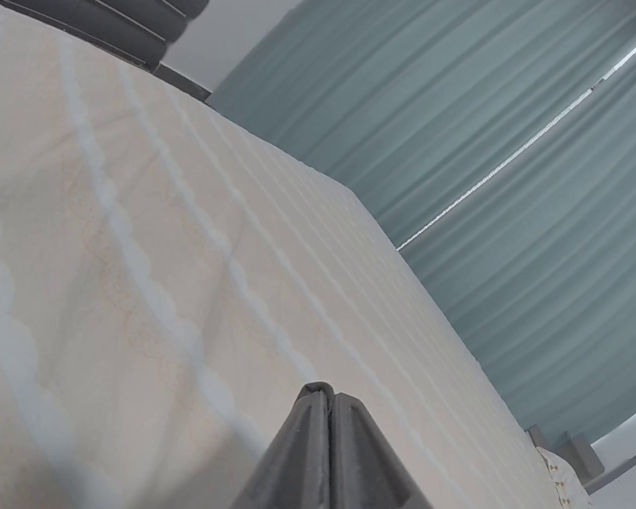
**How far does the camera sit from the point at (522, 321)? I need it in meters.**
About 1.225 meters

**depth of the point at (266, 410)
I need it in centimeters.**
About 14.5 centimeters

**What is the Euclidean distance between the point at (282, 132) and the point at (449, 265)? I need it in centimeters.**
About 122.8 centimeters

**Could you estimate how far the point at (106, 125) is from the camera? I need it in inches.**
About 7.1 inches

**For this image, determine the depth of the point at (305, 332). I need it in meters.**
About 0.227 meters

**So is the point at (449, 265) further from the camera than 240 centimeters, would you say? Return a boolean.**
False

